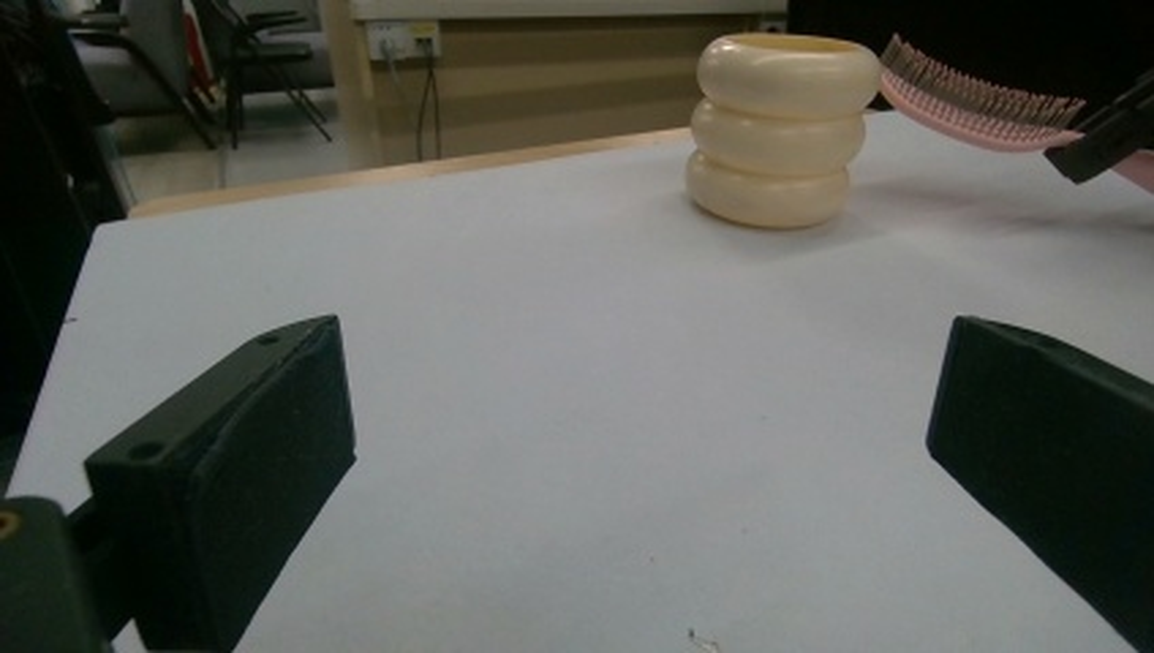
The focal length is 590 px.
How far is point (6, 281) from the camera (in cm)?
109.0
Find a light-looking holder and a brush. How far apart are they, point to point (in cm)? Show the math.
Light-looking holder: at (779, 129), depth ≈ 32.7 cm
Brush: at (981, 104), depth ≈ 36.9 cm
Offset across the image ≈ 14.5 cm
Depth offset = 36.9 - 32.7 = 4.2 cm
Total distance = √(offset across the image² + depth offset²) = √(14.5² + 4.2²) = 15.1 cm
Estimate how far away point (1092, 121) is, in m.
0.358
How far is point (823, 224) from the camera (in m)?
0.374
